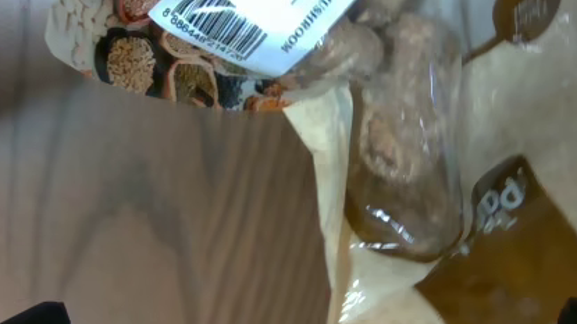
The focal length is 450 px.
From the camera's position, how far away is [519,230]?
0.620 ft

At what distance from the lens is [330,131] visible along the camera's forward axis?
0.513 ft

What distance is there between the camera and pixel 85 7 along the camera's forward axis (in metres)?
0.11

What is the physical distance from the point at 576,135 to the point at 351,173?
0.321 feet

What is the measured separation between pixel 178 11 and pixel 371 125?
6.9 centimetres

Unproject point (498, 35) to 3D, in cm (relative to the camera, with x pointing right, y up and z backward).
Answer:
(7.4, 4.5, -16.1)

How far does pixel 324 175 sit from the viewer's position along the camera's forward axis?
0.17 m

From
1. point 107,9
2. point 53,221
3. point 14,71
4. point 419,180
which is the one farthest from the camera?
point 53,221

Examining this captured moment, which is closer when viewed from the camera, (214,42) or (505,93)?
(214,42)

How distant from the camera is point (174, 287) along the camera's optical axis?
21.9cm

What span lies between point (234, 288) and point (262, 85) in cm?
12.0

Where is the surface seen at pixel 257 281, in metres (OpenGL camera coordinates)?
(-0.015, -0.058, -0.216)

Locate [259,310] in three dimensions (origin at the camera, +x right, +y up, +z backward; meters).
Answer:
(-0.015, -0.074, -0.224)

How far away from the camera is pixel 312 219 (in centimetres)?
20.1

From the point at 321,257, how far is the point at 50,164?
0.416 feet

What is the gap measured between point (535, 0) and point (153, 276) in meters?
0.20

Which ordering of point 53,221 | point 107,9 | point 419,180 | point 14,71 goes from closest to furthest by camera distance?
1. point 107,9
2. point 419,180
3. point 14,71
4. point 53,221

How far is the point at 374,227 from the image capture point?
15.9cm

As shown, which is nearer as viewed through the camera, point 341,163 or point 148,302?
point 341,163

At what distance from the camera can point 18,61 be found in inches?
6.90

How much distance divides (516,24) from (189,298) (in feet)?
0.60

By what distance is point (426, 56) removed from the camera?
0.14 meters

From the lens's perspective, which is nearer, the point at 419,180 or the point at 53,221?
the point at 419,180
